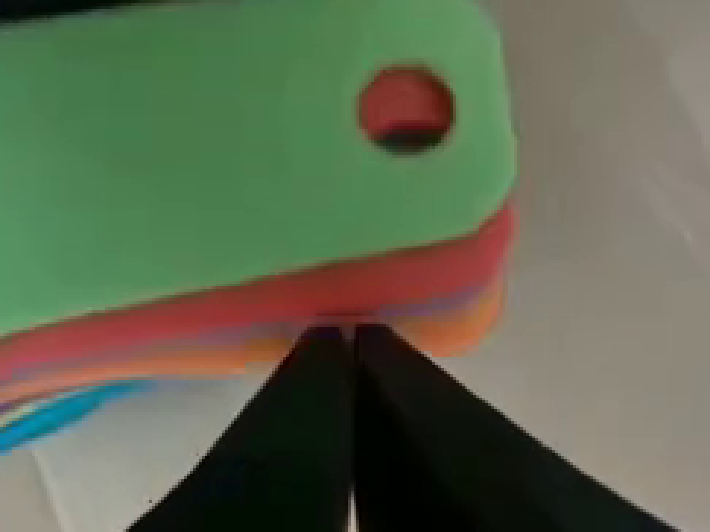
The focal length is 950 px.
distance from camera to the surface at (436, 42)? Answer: about 108 millimeters
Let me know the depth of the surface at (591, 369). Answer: about 162 millimeters
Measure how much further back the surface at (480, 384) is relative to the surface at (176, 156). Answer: about 64 millimeters
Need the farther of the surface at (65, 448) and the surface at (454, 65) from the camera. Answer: the surface at (65, 448)
